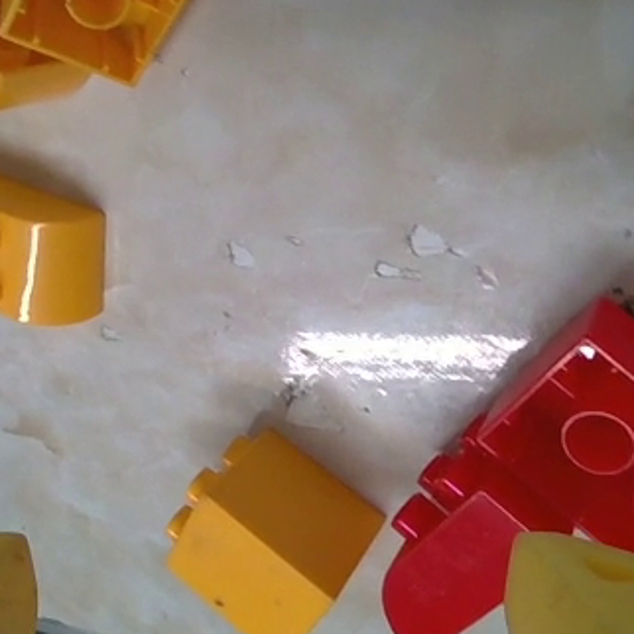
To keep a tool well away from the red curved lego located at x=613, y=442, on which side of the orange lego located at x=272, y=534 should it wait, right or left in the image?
Left.
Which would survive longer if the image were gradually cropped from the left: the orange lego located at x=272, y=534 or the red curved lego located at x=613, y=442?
The red curved lego.
